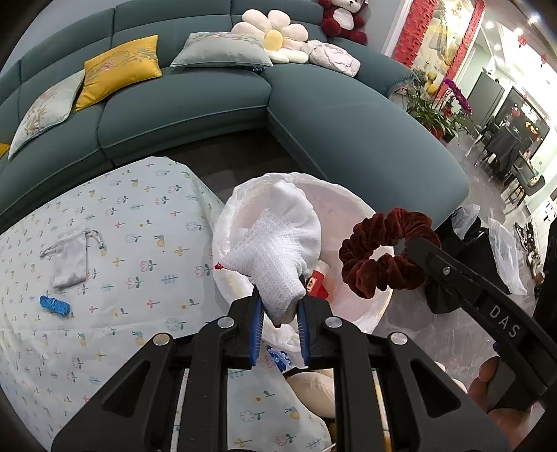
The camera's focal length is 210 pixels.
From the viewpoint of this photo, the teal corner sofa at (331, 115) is 613 mm away.
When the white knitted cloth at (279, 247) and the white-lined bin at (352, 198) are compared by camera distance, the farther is the white-lined bin.
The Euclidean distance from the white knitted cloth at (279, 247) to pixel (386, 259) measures 96 mm.
